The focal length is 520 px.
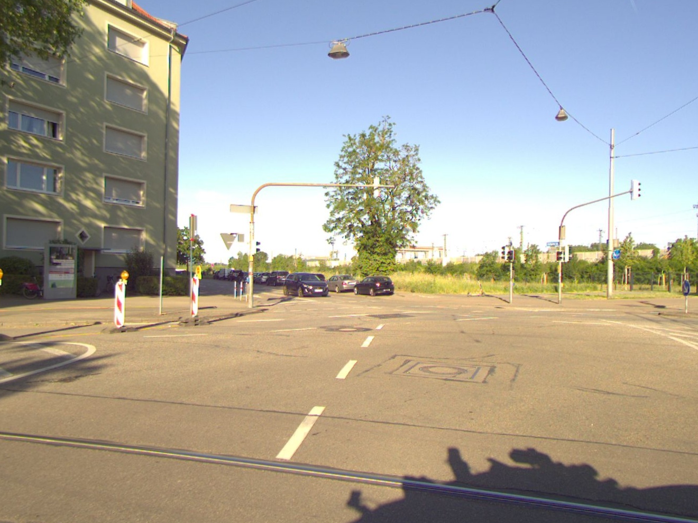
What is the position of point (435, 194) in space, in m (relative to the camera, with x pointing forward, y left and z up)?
(53.50, -8.68, 6.53)

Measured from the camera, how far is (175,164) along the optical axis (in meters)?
34.8

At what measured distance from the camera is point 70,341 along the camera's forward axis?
959 cm

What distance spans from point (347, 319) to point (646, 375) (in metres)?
7.81

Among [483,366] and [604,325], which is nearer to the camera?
[483,366]

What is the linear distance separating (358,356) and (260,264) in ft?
188

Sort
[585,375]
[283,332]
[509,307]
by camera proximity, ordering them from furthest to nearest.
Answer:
[509,307]
[283,332]
[585,375]

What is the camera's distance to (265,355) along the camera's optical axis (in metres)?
8.55

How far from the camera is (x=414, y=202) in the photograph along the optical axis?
5576cm

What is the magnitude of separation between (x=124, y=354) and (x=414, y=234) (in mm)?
48520

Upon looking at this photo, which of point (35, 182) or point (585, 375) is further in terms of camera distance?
point (35, 182)

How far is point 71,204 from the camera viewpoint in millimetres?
28234

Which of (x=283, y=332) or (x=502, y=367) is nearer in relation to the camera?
(x=502, y=367)

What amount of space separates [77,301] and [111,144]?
15706mm

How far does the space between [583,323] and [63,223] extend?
85.9 ft

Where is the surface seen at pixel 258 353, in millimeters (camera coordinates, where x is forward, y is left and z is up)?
(8768, 1551, -1508)

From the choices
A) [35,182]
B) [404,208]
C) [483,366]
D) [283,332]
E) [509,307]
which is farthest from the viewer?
[404,208]

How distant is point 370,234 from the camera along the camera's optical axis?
5192 cm

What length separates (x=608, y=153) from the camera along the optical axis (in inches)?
1377

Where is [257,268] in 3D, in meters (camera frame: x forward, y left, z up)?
(64.83, 11.55, -0.83)

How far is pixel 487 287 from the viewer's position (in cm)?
3832

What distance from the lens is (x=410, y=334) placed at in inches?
431

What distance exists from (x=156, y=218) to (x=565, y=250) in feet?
82.3
